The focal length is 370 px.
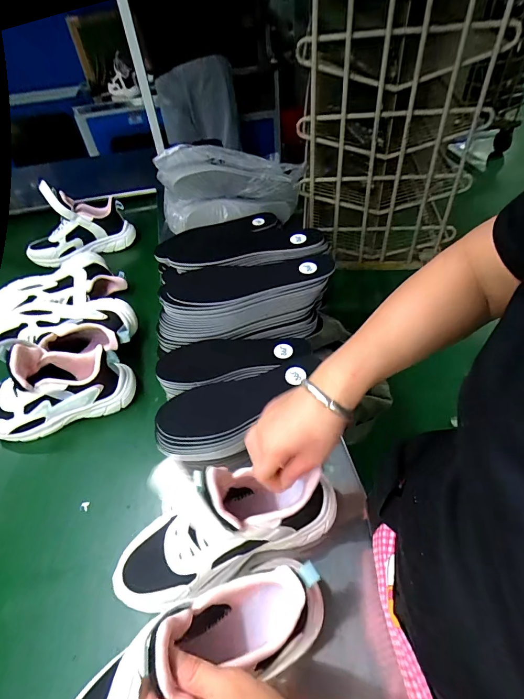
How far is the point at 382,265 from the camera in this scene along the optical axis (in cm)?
172.6

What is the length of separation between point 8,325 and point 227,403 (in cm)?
41.4

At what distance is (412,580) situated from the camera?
0.884 feet

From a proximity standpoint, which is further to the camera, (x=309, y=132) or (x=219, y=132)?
(x=219, y=132)

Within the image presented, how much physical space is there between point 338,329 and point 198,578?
1011 mm

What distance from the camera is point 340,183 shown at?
1489 millimetres

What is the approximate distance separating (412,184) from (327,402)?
149.1cm

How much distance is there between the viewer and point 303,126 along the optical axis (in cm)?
136.0

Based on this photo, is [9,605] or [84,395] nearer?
[9,605]

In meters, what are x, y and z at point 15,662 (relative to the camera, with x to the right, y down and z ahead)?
(-0.260, 0.330, 0.391)

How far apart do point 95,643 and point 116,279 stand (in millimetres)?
598

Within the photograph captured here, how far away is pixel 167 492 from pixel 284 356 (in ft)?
0.878

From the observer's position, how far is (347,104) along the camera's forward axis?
1.270 m

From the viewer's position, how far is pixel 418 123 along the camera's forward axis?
4.457 feet

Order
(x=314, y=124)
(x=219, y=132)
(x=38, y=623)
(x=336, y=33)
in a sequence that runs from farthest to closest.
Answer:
(x=219, y=132)
(x=314, y=124)
(x=336, y=33)
(x=38, y=623)

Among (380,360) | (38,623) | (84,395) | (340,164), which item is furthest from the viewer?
(340,164)

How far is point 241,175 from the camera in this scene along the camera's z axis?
2.591ft

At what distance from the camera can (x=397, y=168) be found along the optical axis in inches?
56.48

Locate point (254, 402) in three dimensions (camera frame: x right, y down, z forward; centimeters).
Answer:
(-1.0, 7.2, 50.2)

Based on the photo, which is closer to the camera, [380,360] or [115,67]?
[380,360]

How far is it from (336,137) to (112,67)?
134.1cm

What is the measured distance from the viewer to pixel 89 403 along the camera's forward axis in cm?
56.0

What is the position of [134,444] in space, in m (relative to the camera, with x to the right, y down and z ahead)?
(-0.192, 0.143, 0.558)
